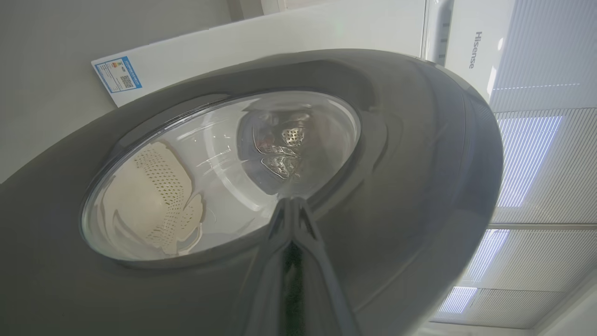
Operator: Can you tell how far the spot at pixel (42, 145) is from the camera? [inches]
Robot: roughly 16.3 in
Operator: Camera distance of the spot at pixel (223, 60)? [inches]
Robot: roughly 17.0 in
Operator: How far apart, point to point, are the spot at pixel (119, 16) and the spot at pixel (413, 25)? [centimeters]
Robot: roughly 67.6 cm
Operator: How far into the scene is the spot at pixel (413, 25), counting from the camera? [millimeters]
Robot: roughly 340 mm
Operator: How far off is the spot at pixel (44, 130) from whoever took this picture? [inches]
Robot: roughly 16.3 in
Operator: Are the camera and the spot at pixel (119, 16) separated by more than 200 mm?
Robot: yes
